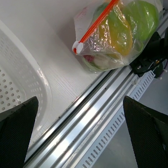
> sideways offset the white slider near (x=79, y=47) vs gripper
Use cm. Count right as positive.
-0.1
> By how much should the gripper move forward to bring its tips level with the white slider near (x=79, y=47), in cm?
8.7
